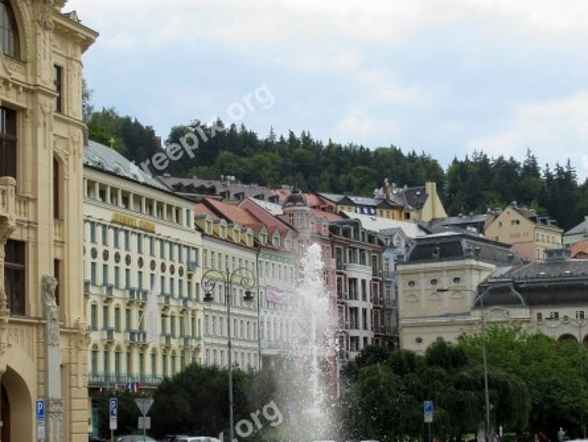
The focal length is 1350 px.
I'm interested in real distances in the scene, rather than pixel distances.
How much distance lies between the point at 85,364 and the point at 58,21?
14.8m

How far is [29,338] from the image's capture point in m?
52.6

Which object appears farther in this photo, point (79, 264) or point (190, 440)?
point (190, 440)

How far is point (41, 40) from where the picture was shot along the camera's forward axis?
54705 mm

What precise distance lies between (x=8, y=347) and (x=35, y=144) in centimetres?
839

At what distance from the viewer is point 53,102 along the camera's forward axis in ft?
183

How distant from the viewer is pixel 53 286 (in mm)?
53836

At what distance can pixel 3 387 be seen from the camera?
52671mm

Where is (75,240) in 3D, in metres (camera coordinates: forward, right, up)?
(58.20, -9.44, -0.83)

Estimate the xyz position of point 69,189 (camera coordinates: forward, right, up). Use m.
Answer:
(58.30, -9.75, 1.34)

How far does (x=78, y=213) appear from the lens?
2321 inches

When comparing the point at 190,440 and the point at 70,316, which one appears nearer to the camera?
the point at 70,316

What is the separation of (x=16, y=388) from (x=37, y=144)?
970 cm

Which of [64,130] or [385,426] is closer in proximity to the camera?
[64,130]

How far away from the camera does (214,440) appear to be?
76132mm

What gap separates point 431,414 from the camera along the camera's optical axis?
239 ft

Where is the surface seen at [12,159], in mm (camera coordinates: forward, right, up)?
(53359, -11211, 2442)

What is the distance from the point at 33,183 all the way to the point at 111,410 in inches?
383

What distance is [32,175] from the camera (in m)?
53.5

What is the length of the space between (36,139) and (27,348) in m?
8.38

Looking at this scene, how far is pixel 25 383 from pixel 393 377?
32.6 meters
